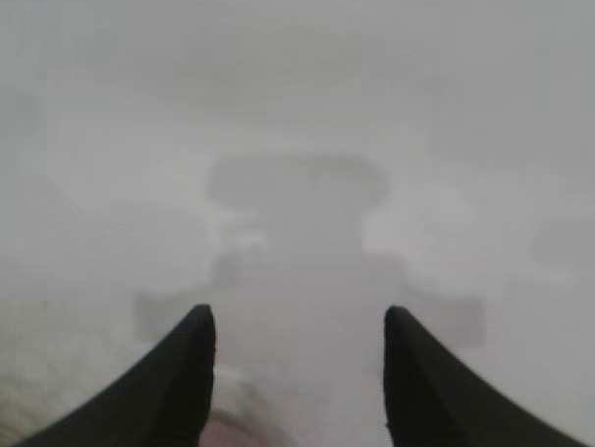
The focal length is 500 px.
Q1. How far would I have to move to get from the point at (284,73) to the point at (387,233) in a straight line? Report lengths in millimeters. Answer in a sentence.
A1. My estimate is 83 mm.

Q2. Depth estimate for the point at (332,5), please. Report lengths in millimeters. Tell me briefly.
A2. 219 mm, roughly.

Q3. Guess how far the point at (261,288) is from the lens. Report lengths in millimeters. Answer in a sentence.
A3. The camera is 220 mm from the point at (261,288).

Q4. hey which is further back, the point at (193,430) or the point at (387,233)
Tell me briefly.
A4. Probably the point at (387,233).

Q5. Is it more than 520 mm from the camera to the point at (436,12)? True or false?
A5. False.

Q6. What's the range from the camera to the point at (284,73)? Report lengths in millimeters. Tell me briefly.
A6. 219 mm from the camera.

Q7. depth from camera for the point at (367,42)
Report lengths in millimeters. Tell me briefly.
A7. Depth: 219 mm.

